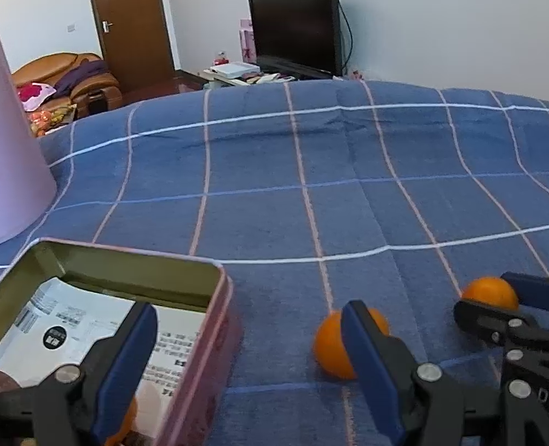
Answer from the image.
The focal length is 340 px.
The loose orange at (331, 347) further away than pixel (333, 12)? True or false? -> False
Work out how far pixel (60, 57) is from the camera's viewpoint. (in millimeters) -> Approx. 2793 mm
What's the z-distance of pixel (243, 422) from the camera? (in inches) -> Approx. 5.6 in
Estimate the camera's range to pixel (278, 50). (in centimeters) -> Approx. 175.8 cm
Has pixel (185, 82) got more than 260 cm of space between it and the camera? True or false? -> True
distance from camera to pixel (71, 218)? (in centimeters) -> Approx. 28.8 cm
